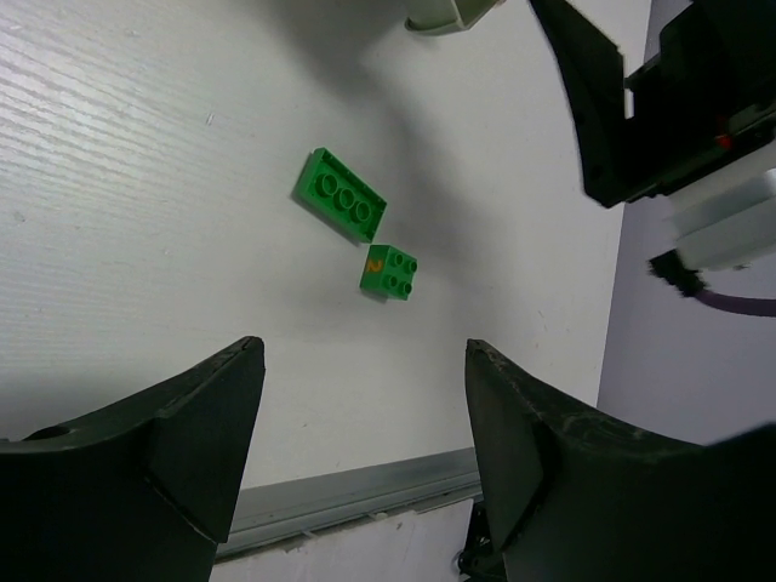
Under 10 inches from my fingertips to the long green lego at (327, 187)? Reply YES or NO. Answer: YES
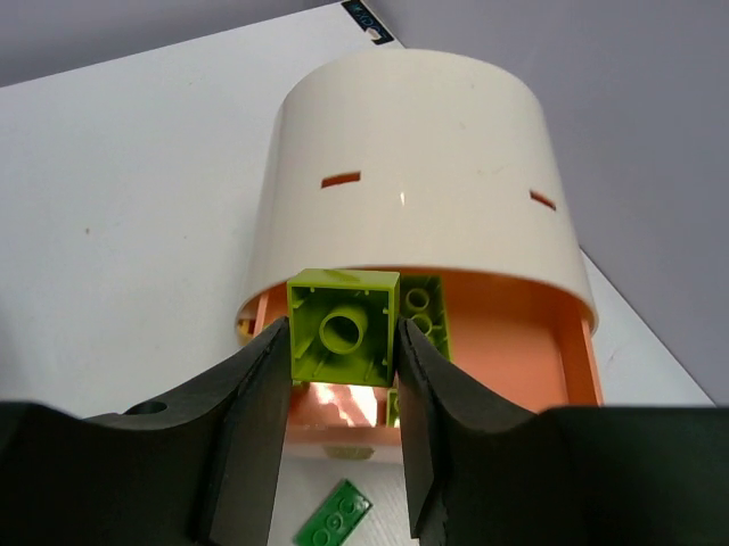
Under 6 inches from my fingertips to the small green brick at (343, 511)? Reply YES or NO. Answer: NO
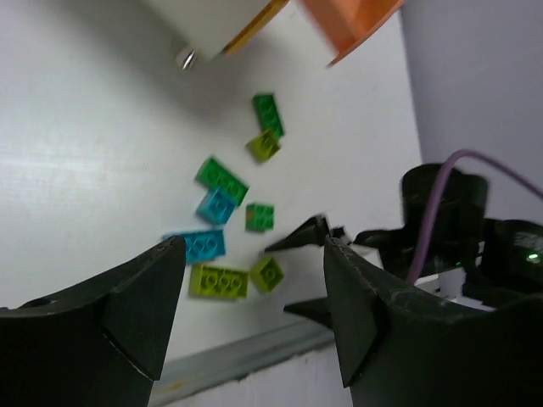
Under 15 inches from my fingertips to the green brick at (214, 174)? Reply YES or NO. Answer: YES
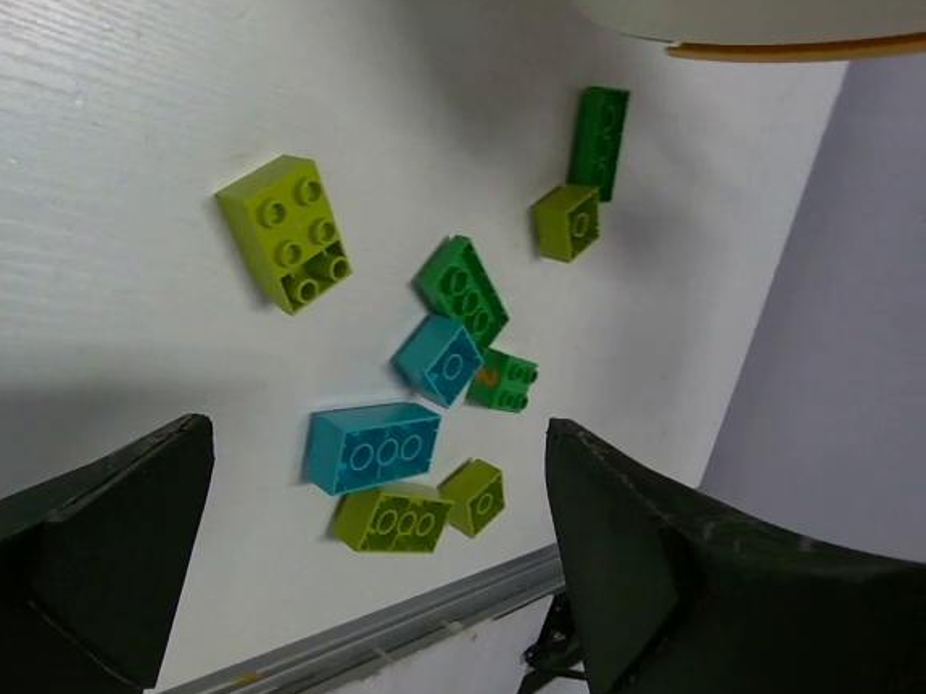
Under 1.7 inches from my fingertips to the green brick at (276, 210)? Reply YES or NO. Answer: NO
